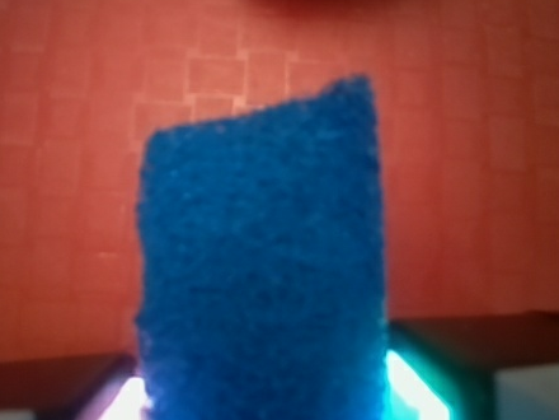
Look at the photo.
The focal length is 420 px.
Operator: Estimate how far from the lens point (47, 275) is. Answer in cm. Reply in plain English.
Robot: The depth of point (47, 275) is 7.6 cm.
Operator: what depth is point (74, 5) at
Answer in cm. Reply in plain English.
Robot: The camera is separated from point (74, 5) by 8.4 cm.
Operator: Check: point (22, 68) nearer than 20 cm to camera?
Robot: yes
